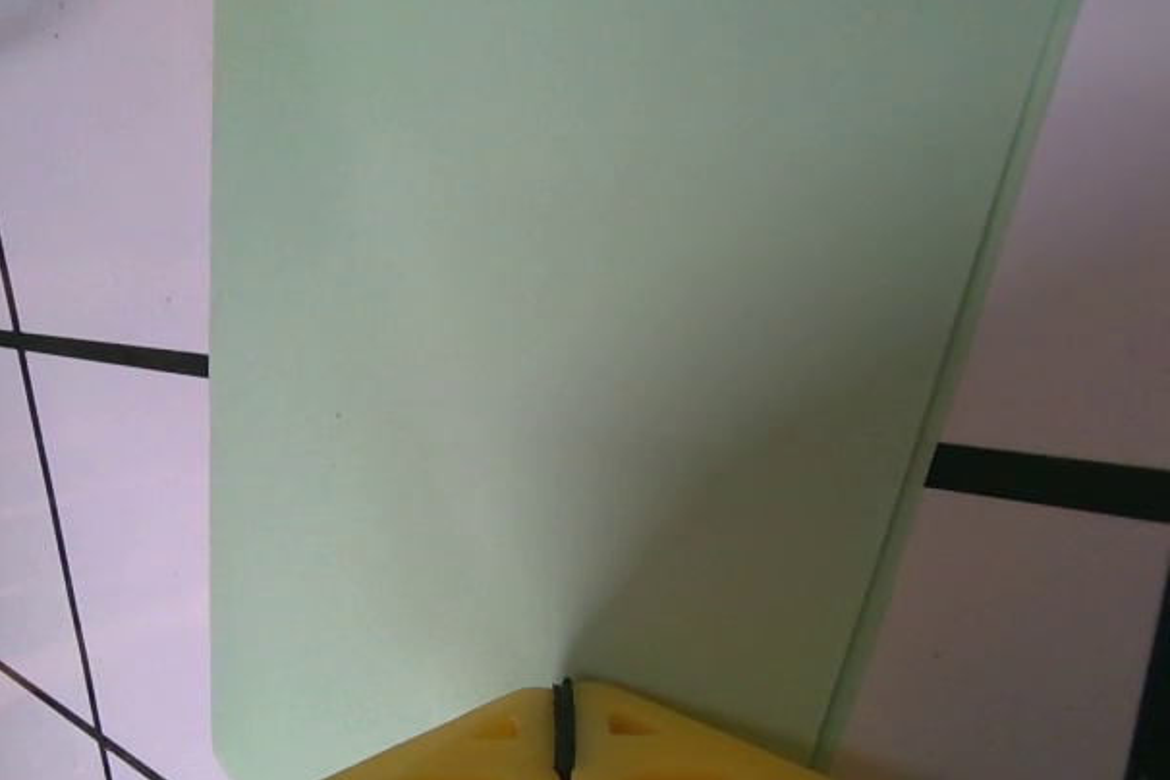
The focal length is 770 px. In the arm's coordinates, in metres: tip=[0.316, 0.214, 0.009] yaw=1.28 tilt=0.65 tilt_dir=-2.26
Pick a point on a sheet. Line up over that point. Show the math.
Sheet: pixel (572, 365)
Where the gripper would land: (578, 722)
Offset right in the picture ~ 0.001 m
Offset up in the picture ~ 0.044 m
Picture right, in the arm's axes = (cos(yaw), sin(yaw)) = (cos(1.28), sin(1.28)) = (0.287, 0.958)
Picture up, in the arm's axes = (-sin(yaw), cos(yaw)) = (-0.958, 0.287)
Move = offset right * picture right + offset up * picture up = 0.001 * (0.287, 0.958) + 0.044 * (-0.958, 0.287) = (-0.042, 0.014) m
Goal = tip + move = (0.316, 0.214) + (-0.042, 0.014) = (0.274, 0.228) m
Length of the move = sqrt((-0.042)**2 + 0.014**2) = 0.044 m
Lined up before moving (within 0.02 m)? 0.044 >= 0.02, so no
